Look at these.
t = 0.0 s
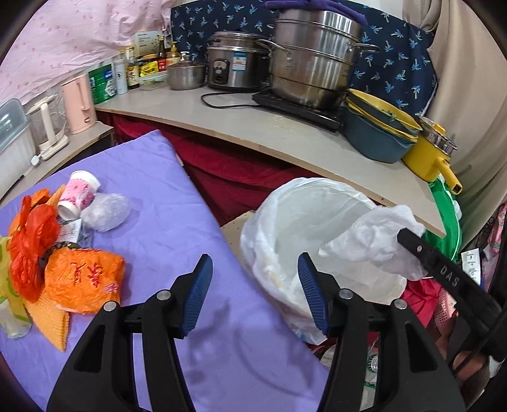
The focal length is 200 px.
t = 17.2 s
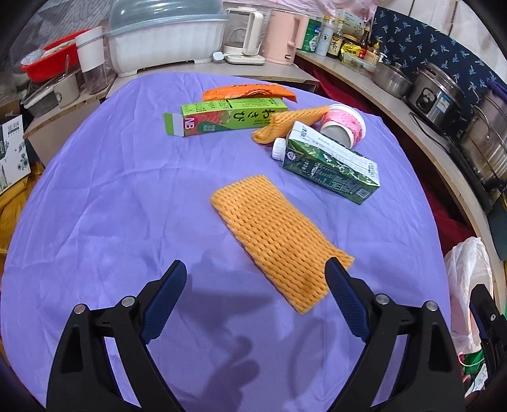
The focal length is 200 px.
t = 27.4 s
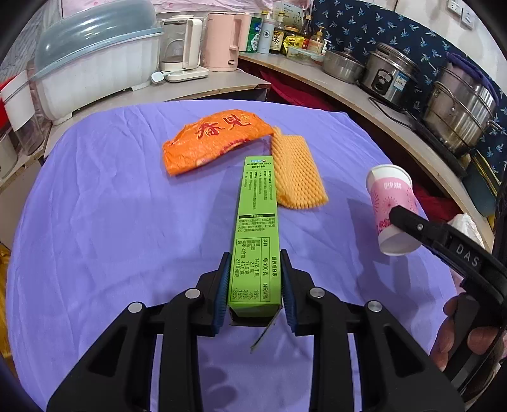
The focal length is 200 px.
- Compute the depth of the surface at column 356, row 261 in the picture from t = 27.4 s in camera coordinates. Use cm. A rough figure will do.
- 18cm
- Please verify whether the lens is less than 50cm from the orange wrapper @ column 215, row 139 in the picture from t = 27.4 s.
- Yes
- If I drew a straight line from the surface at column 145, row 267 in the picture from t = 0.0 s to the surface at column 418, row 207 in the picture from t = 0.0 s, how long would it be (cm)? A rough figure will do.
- 54cm
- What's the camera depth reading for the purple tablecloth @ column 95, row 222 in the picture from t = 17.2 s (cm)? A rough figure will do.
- 15cm
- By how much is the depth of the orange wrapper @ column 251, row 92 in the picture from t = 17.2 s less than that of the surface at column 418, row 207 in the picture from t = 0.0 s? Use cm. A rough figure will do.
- 9cm
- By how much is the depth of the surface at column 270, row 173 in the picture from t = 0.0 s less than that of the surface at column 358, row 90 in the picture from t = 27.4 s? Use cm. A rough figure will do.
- 11cm
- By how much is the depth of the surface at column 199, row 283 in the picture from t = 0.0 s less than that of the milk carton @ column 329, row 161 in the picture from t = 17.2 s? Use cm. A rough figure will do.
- 10cm
